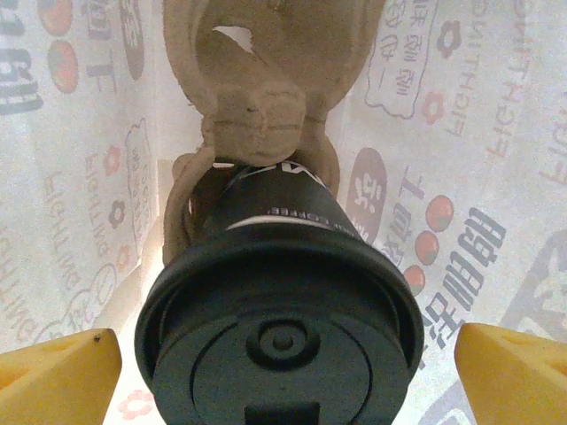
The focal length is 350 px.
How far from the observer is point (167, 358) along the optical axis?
74 mm

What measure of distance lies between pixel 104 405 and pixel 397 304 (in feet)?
0.258

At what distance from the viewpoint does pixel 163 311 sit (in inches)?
3.20

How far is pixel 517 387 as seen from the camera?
7.1cm

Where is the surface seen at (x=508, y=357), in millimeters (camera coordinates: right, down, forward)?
(48, 31, 74)

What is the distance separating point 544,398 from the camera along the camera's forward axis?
6.4 cm

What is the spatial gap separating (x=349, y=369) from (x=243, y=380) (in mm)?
24

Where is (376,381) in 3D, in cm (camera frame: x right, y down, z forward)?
(2.1, 3.9, 7.9)

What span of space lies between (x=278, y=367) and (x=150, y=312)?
0.032 metres

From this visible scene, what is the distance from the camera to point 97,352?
0.275 ft

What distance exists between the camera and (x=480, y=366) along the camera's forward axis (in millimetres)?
84

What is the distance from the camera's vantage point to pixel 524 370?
69mm

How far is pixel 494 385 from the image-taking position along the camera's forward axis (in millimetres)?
79

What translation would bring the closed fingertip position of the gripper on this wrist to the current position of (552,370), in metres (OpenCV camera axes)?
(0.050, -0.005, -0.027)

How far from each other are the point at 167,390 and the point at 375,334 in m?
0.048

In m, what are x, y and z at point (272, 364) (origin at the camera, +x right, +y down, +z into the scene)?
(-0.003, 0.033, 0.075)

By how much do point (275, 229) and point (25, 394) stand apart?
5.6 cm

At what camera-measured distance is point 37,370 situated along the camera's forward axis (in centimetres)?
6.8
